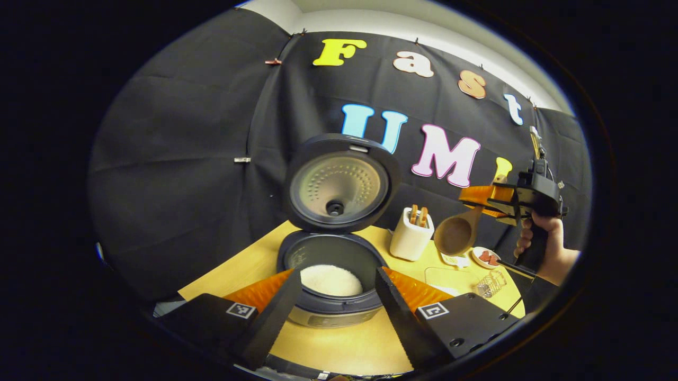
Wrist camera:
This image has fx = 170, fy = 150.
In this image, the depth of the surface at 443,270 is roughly 505mm.
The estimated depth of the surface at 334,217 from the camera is 394mm.
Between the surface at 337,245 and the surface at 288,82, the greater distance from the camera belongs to the surface at 288,82.
